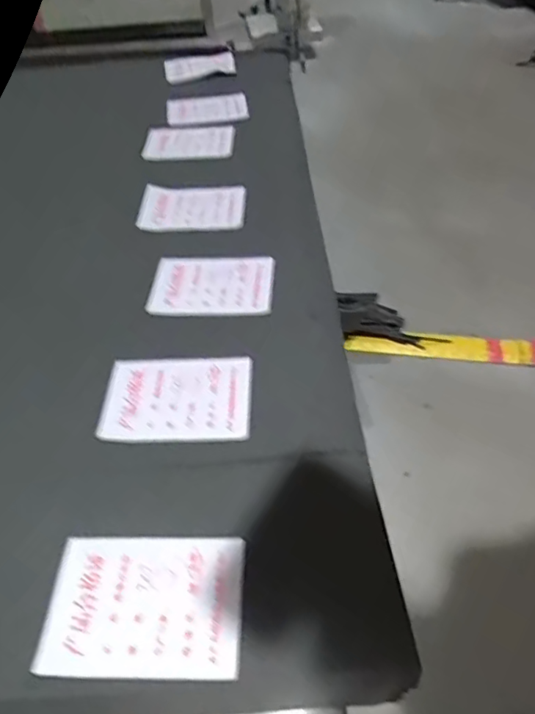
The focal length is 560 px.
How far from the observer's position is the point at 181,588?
317 millimetres

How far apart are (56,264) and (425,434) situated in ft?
3.06

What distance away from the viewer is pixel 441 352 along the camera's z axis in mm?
1596

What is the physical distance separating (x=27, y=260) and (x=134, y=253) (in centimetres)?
15.2

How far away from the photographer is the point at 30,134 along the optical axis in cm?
78.4

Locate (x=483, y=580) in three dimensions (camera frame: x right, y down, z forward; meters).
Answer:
(0.463, 0.478, 1.200)

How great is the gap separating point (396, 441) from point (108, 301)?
80.5 cm

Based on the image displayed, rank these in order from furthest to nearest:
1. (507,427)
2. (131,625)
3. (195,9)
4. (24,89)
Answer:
(195,9) → (507,427) → (24,89) → (131,625)

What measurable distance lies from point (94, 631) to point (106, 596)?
0.02 m

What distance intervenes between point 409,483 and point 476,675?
1.316 ft

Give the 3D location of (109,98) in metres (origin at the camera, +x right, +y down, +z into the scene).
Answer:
(-0.220, -0.361, 0.783)

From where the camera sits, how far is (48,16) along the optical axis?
2241mm

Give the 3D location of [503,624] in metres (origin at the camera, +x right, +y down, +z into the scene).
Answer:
(0.488, 0.553, 1.164)

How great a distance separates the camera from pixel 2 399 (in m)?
0.78

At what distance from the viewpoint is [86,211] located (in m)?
0.83

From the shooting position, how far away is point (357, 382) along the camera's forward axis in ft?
4.90

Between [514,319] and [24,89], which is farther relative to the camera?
[514,319]

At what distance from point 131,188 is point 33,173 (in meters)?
0.14

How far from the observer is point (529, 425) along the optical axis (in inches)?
54.51

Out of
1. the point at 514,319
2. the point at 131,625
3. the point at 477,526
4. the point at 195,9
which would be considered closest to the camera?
the point at 131,625

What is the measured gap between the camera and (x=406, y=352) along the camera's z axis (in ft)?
5.28

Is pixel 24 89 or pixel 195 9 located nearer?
pixel 24 89

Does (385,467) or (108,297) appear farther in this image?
(385,467)
